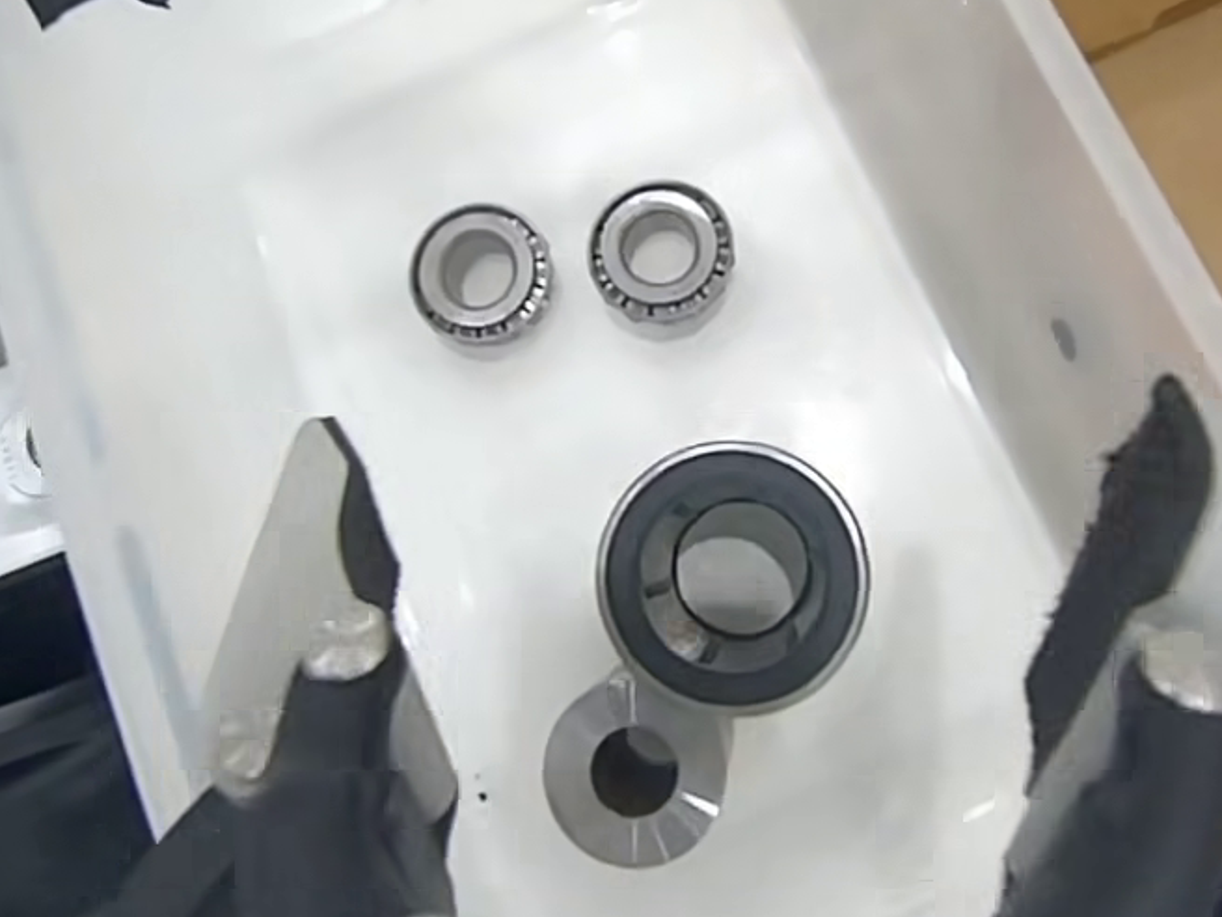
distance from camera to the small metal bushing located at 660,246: 24.3 cm
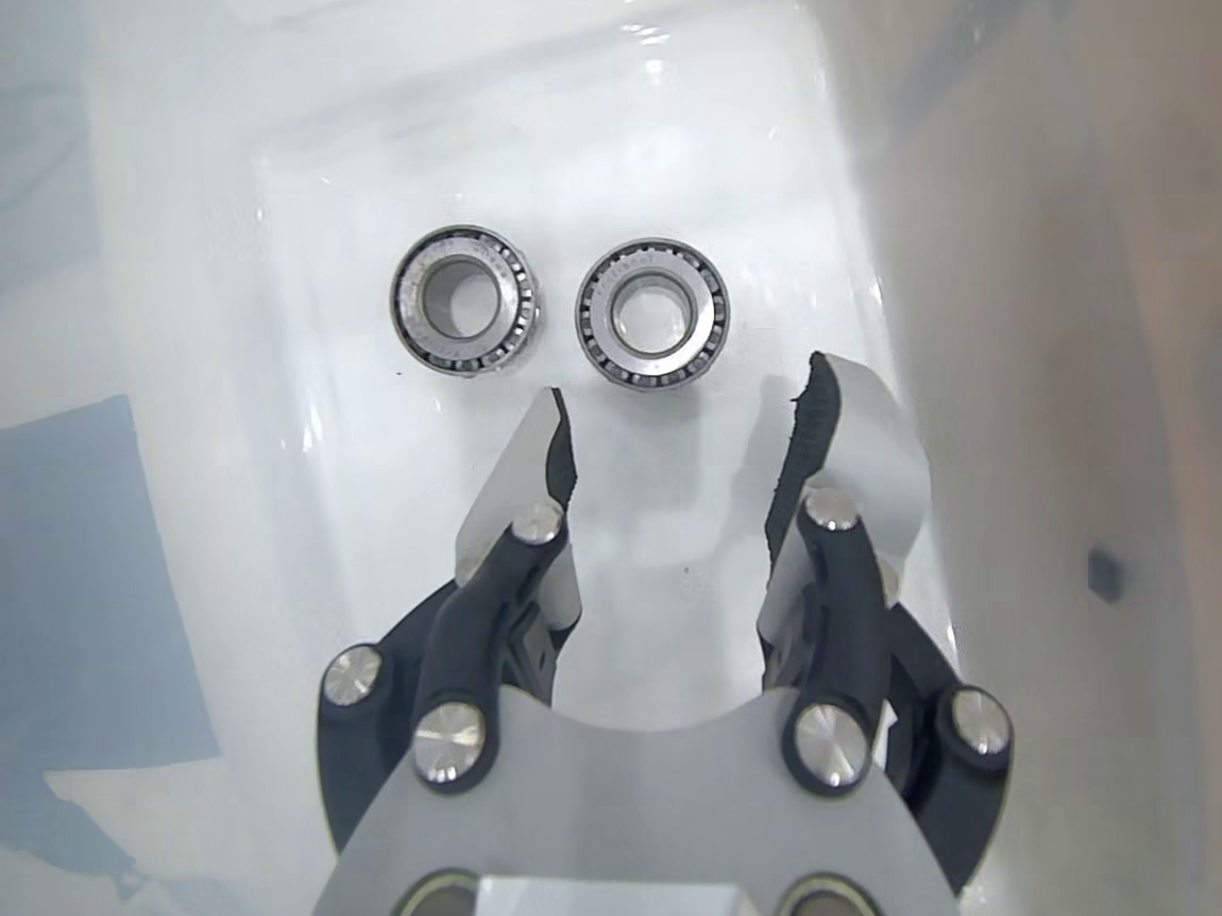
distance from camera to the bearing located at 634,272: 12.5 cm
